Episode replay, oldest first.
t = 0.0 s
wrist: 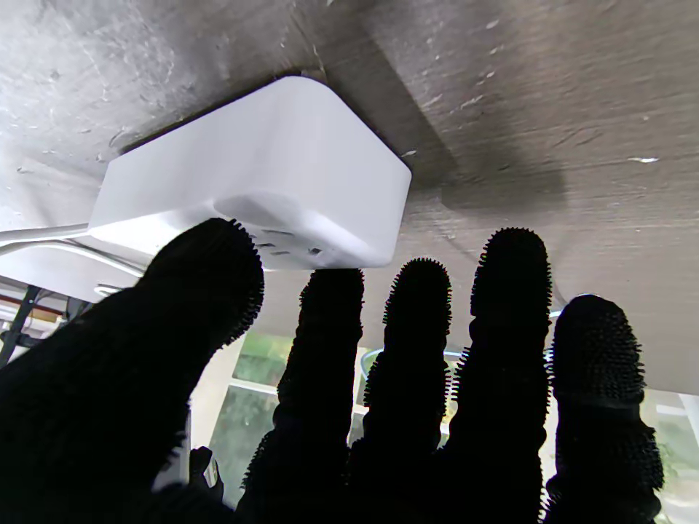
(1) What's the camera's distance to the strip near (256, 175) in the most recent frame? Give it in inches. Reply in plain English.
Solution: Looking through the camera, the strip near (256, 175) in the most recent frame is about 3.4 inches away.
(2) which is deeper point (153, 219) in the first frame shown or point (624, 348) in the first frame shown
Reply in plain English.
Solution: Comparing how far point (153, 219) in the first frame shown and point (624, 348) in the first frame shown are from the camera, the farther is point (153, 219) in the first frame shown.
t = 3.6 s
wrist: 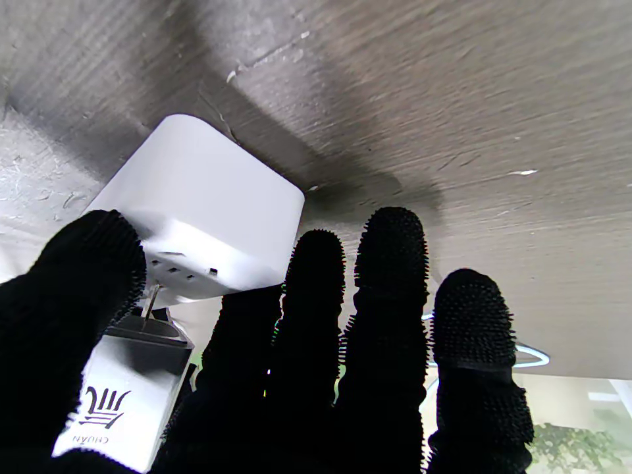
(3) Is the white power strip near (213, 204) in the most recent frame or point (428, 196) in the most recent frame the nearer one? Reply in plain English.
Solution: Looking at the white power strip near (213, 204) in the most recent frame and point (428, 196) in the most recent frame, the camera sits closer to the white power strip near (213, 204) in the most recent frame.
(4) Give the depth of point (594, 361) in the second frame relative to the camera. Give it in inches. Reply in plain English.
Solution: The distance between the lens and point (594, 361) in the second frame is 11.5 inches.
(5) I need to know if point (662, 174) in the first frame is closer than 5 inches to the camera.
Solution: yes
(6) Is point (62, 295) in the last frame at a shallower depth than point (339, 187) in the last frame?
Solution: yes
